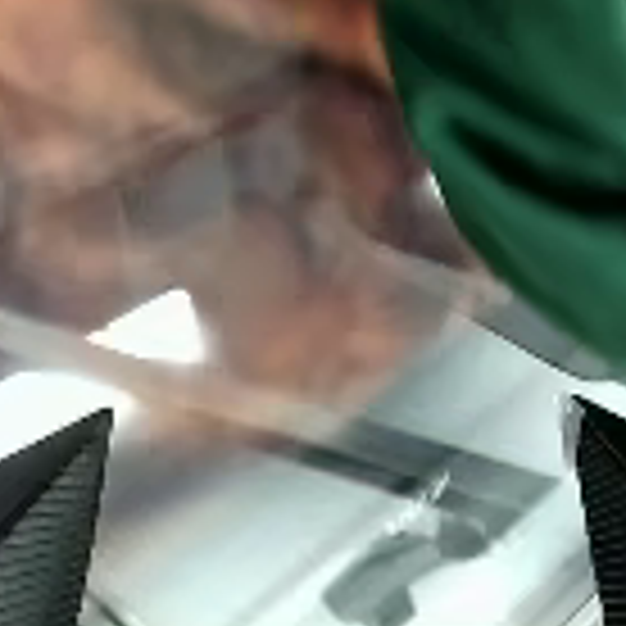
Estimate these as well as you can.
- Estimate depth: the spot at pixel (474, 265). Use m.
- It's roughly 0.314 m from the lens.
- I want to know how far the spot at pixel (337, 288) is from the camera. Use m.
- It's roughly 0.277 m from the lens.
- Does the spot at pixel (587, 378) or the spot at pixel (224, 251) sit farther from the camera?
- Farther: the spot at pixel (587, 378)
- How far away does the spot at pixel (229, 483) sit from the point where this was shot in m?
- Maybe 0.280 m.
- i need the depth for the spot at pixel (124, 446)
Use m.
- The camera is 0.249 m from the spot at pixel (124, 446).
